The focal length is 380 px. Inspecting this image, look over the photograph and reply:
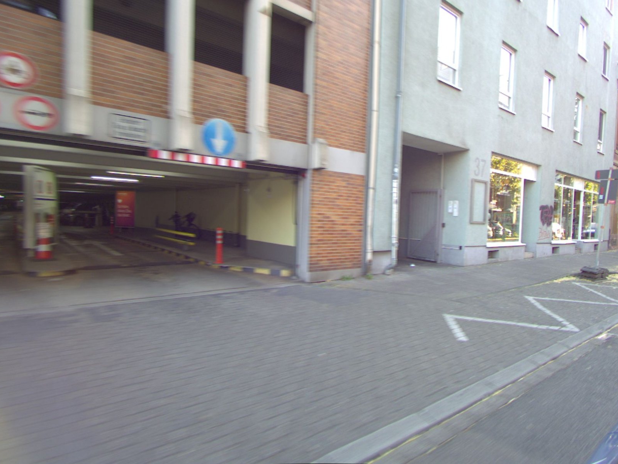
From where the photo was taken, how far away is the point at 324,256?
7.63 m

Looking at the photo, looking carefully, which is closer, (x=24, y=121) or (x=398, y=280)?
(x=24, y=121)

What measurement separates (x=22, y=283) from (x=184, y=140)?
354cm

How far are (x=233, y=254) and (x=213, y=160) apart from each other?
4397mm

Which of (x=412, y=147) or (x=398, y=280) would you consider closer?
(x=398, y=280)

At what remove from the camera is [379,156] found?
8.21 meters

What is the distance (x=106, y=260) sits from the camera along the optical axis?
30.7 ft

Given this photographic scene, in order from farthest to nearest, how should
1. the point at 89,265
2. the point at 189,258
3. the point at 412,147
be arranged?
the point at 412,147 > the point at 189,258 > the point at 89,265

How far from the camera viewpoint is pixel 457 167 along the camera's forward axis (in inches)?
425

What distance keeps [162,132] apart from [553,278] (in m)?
9.37

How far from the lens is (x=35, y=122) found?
4.79 meters

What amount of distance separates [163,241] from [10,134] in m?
8.80

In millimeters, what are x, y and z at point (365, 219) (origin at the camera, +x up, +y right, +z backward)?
(263, 1224, -8261)

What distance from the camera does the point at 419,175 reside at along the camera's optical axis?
11.9 meters

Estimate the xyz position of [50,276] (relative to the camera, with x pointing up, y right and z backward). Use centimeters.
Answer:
(-75, -458, -702)

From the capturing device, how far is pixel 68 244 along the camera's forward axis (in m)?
12.8

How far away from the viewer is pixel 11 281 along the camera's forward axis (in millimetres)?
6460

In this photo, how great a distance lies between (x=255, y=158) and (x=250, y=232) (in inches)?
163

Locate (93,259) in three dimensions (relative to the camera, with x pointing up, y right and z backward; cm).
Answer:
(-63, -514, -939)

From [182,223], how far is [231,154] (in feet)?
30.7

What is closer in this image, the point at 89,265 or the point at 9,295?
the point at 9,295

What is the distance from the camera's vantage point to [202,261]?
361 inches

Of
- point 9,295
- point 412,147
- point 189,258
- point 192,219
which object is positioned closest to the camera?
point 9,295
